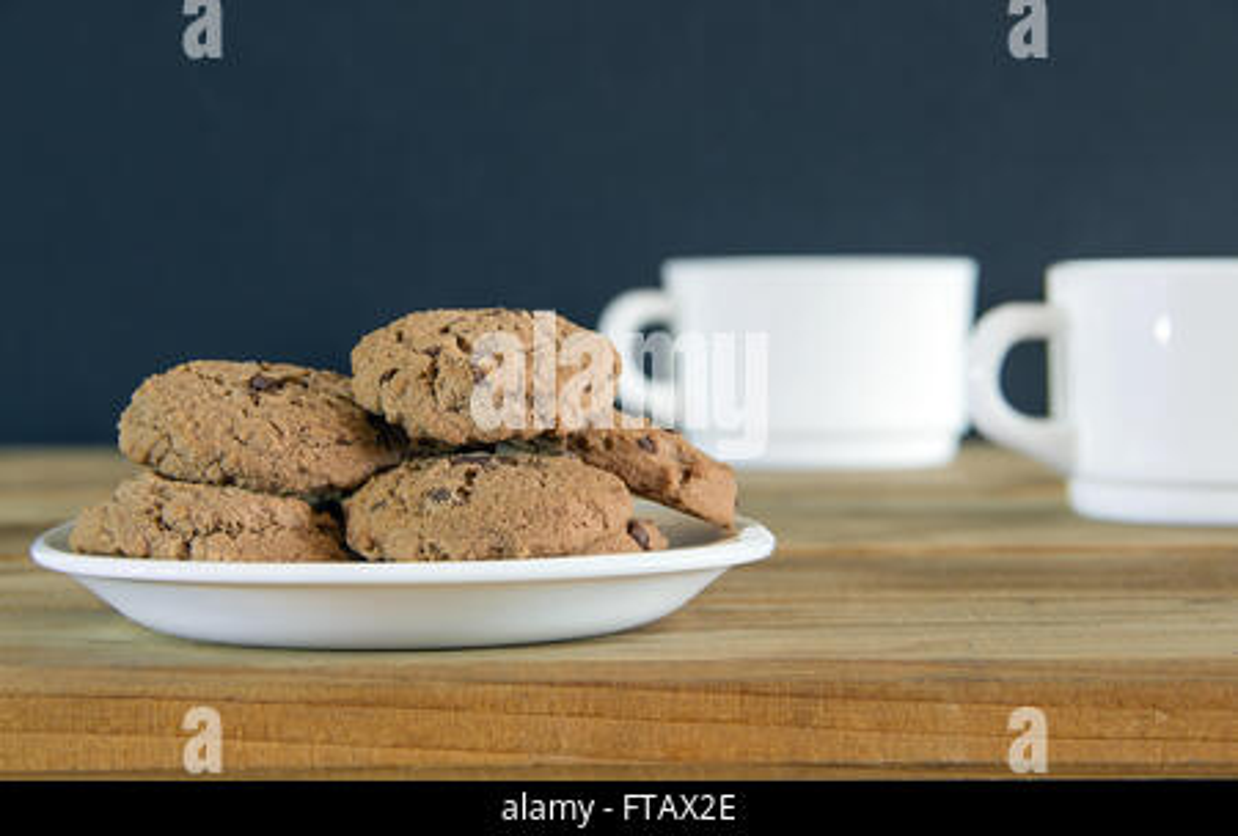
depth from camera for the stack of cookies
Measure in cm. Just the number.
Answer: 47.3
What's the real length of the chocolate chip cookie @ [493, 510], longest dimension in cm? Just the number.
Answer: 5.9
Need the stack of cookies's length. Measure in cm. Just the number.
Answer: 12.2
